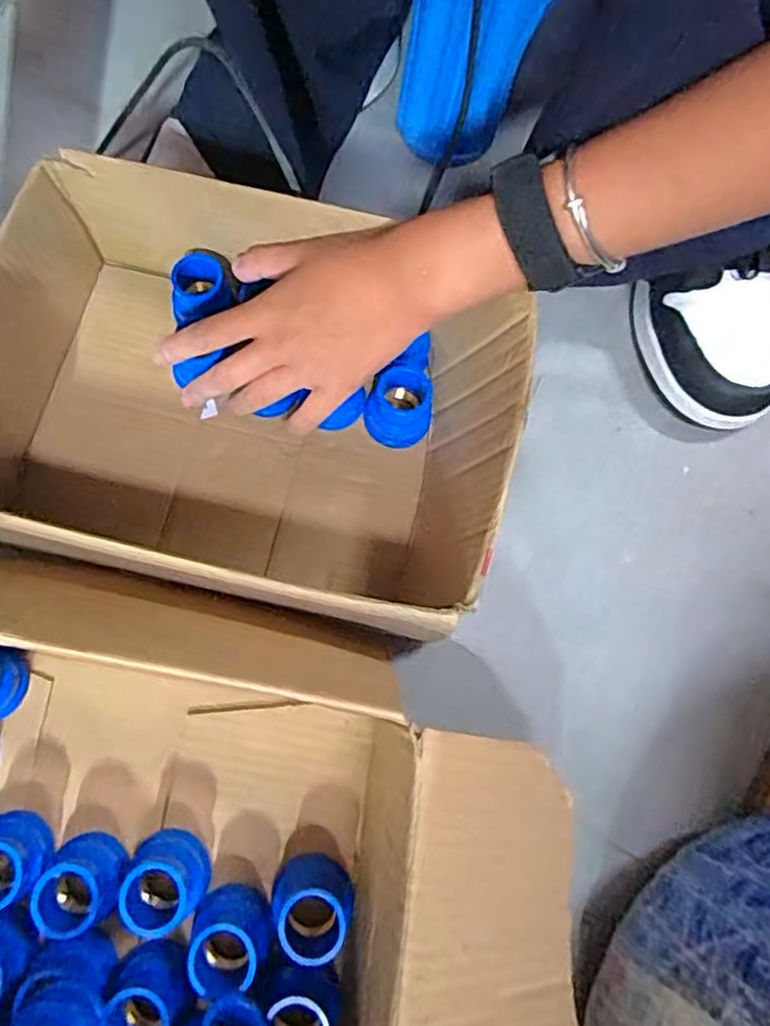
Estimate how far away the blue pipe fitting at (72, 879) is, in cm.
33.4
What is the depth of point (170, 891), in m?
0.316
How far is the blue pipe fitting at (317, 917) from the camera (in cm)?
32.9
